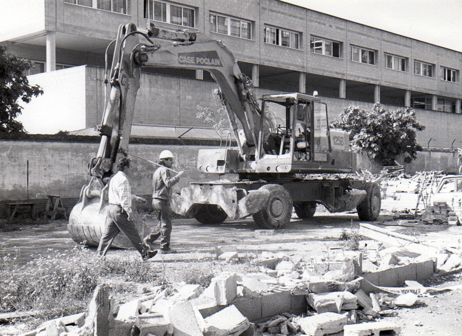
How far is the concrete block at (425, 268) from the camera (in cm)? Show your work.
Edge pixels: (426, 260), (426, 279)
True size ≈ 27.6 cm
Size in pixels = 279 - 260 = 19 px
Focal length ≈ 530 px
Depth = focal length * true size / size in pixels = 530 * 27.6 / 19 = 769.9 cm
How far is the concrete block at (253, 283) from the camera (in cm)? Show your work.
Edge pixels: (242, 282), (267, 288)
True size ≈ 29.1 cm
Size in pixels = sqrt((267 - 242)^2 + (288 - 282)^2) = 26 px
Depth = focal length * true size / size in pixels = 530 * 29.1 / 26 = 593.2 cm
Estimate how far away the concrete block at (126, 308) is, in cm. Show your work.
Edge pixels: (117, 315), (141, 306)
True size ≈ 24.6 cm
Size in pixels = sqrt((141 - 117)^2 + (315 - 306)^2) = 26 px
Depth = focal length * true size / size in pixels = 530 * 24.6 / 26 = 501.5 cm
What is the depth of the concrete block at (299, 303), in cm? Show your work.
Edge pixels: (298, 295), (298, 314)
True size ≈ 22.5 cm
Size in pixels = 314 - 295 = 19 px
Depth = focal length * true size / size in pixels = 530 * 22.5 / 19 = 627.6 cm
